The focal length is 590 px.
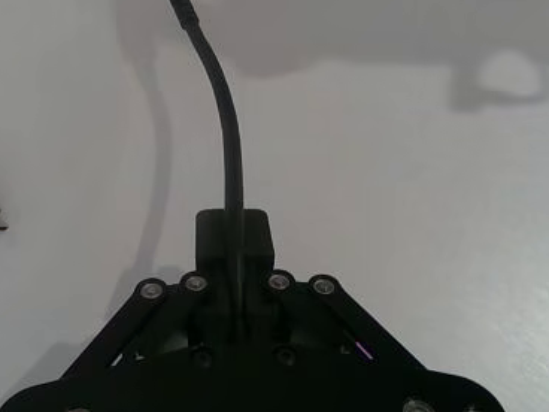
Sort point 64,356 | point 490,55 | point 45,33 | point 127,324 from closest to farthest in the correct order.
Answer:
point 127,324 → point 64,356 → point 45,33 → point 490,55

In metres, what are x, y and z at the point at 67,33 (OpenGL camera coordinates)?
(-0.083, 0.069, -0.224)

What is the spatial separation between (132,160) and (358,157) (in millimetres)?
85

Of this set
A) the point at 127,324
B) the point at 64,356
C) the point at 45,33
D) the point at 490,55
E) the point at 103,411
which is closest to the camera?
the point at 103,411

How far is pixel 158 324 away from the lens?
0.139 m

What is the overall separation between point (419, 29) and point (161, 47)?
0.114 m

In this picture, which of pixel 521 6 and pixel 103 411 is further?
pixel 521 6

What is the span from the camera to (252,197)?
210mm

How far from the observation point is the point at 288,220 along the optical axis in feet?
0.688

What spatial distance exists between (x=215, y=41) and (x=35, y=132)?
8.2cm

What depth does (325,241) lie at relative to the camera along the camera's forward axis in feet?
0.686

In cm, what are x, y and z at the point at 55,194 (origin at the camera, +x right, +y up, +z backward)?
(-7.5, 0.4, -19.5)

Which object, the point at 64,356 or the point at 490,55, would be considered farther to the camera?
the point at 490,55

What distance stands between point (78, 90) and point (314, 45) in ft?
0.325

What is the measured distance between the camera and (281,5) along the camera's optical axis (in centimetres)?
25.3

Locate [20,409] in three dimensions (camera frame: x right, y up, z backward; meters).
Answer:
(-0.045, -0.036, -0.102)

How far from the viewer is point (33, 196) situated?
0.193 metres

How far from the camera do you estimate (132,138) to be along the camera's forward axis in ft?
0.691

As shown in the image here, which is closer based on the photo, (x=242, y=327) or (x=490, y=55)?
(x=242, y=327)

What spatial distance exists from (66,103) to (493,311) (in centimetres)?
16.8

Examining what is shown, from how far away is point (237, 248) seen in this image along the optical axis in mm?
157

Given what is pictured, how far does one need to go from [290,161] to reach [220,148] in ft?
0.087

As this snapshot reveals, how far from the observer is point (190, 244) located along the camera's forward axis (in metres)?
0.199
